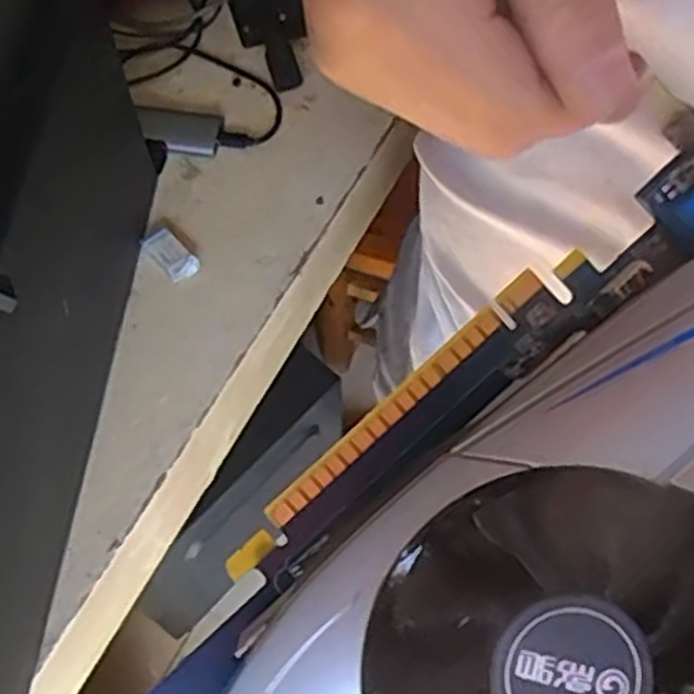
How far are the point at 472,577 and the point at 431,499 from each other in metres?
0.018

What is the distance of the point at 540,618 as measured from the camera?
16.0cm

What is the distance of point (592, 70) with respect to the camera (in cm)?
19.1

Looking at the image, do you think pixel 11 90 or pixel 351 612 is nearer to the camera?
pixel 351 612

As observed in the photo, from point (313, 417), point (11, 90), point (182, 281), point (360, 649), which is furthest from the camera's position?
point (313, 417)

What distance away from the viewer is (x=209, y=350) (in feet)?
1.825

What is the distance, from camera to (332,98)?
65.6cm

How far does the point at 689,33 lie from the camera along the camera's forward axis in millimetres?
222

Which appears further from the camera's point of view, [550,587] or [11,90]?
[11,90]

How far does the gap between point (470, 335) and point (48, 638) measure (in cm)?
37.5

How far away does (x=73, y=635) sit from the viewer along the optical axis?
0.478 meters

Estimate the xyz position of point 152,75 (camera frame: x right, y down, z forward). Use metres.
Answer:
(-0.156, -0.217, 0.671)

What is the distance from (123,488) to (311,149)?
29.3cm

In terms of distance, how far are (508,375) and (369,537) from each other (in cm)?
5.5

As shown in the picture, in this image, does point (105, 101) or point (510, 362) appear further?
point (105, 101)

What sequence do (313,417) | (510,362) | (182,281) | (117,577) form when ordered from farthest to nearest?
(313,417)
(182,281)
(117,577)
(510,362)

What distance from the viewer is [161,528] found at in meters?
0.546

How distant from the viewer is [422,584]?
16.3 cm

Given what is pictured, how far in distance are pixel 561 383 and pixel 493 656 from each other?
0.055m

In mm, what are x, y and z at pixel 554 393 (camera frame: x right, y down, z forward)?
(41, 9, 166)

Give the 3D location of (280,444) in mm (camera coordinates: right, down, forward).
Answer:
(-81, 118, 1007)

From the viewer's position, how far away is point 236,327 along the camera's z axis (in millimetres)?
567

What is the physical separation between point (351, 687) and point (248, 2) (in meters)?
0.633
